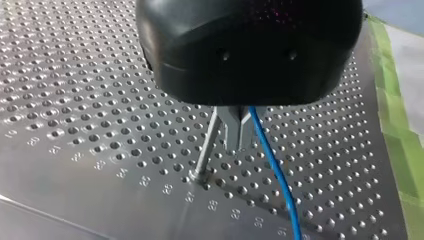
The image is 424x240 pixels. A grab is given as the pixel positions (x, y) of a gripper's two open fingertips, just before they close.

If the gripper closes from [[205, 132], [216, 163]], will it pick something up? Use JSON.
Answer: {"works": true}

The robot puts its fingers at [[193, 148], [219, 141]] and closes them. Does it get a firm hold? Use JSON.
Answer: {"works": true}

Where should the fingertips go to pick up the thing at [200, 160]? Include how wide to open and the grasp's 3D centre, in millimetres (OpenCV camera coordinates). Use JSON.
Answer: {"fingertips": [[188, 148], [226, 146]], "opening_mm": 32, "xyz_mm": [-6, 14, 241]}

